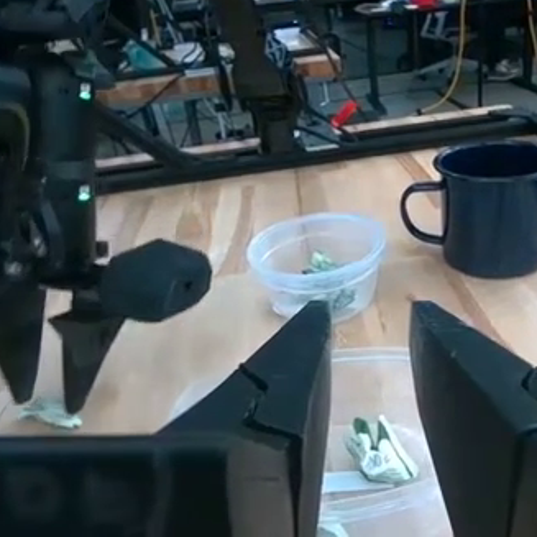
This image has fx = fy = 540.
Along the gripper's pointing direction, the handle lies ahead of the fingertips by 13.7 in.
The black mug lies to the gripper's right.
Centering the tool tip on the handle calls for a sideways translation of 2.7 in to the right.
